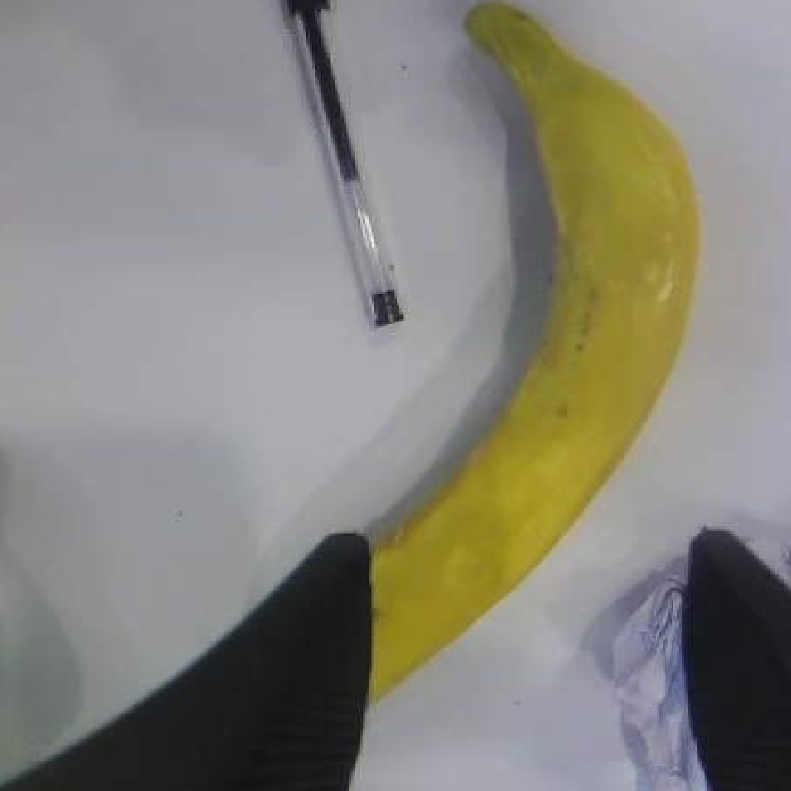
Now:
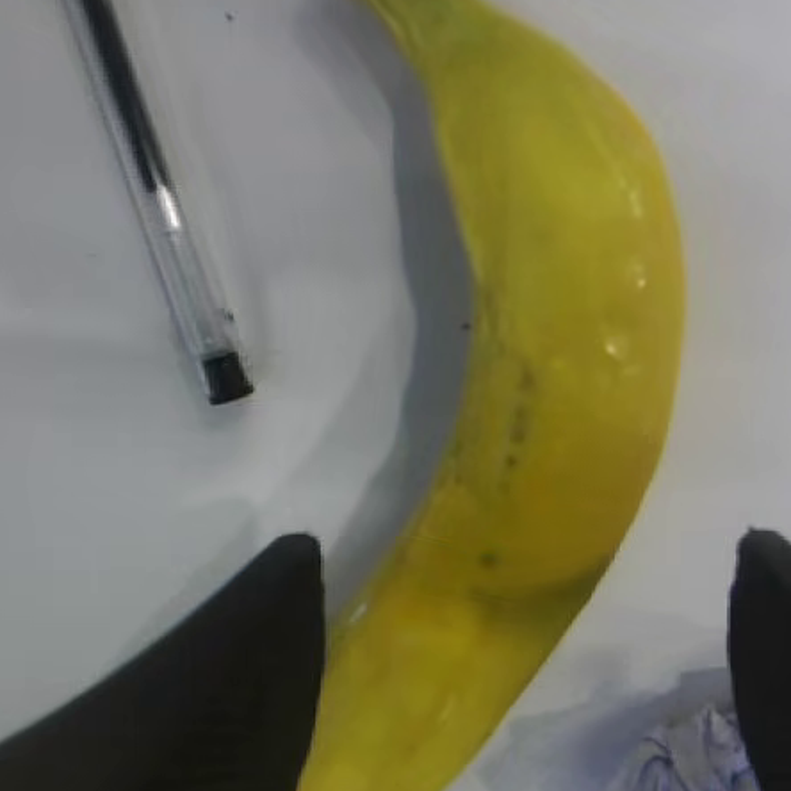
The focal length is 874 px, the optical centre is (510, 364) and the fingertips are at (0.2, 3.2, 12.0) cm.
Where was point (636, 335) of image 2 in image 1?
[664, 270]
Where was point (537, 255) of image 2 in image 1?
[602, 217]
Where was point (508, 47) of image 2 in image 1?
[589, 85]
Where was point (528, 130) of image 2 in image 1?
[600, 138]
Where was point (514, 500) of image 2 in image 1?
[581, 372]
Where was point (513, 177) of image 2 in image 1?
[589, 167]
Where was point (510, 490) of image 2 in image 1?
[578, 366]
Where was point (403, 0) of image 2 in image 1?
[521, 56]
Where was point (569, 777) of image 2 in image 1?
[610, 613]
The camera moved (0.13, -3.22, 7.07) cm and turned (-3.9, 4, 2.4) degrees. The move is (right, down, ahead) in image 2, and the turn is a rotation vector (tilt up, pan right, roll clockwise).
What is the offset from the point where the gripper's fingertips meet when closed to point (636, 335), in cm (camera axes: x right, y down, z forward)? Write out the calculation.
Same point in image 1: (664, 270)
Lens distortion: small
With the camera's turn undone = (664, 270) rotated by (3.9, -4, -2.4) degrees = (598, 205)
Shift in y = 205 - 335 = -130 px
Pixels from centre = 205 - 364 = -159 px
Depth = (focal length * move down - pixels from centre * move ahead) / shift = (874 * (-3.22) - (-159) * 7.07) / (-130) = (-2814.28 - (-1124.13)) / (-130) = -1690.15 / (-130) = 13.0 cm
Right of the camera = (x - centre x) * depth / focal length = (636 - 510) * 13.0 / 874 = 1.9 cm
Down from the camera = (y - centre y) * depth / focal length = (335 - 364) * 13.0 / 874 = -0.4 cm
Offset = (right, down, depth) - fingertips = (1.9, -0.4, 13.0) - (0.2, 3.2, 12.0) = (1.7, -3.6, 1.0) cm
Would the fingertips close on that exact spot? no
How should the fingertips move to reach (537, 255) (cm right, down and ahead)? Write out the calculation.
Same point in image 1: (602, 217)
Lens distortion: small
With the camera's turn undone = (602, 217) rotated by (3.9, -4, -2.4) degrees = (534, 153)
Shift in y = 153 - 255 = -102 px
Pixels from centre = 153 - 364 = -211 px
Depth = (focal length * move down - pixels from centre * move ahead) / shift = (874 * (-3.22) - (-211) * 7.07) / (-102) = (-2814.28 - (-1491.77)) / (-102) = -1322.51 / (-102) = 13.0 cm
Right of the camera = (x - centre x) * depth / focal length = (537 - 510) * 13.0 / 874 = 0.4 cm
Down from the camera = (y - centre y) * depth / focal length = (255 - 364) * 13.0 / 874 = -1.6 cm
Offset = (right, down, depth) - fingertips = (0.4, -1.6, 13.0) - (0.2, 3.2, 12.0) = (0.2, -4.8, 1.0) cm
Would the fingertips close on that exact spot? no
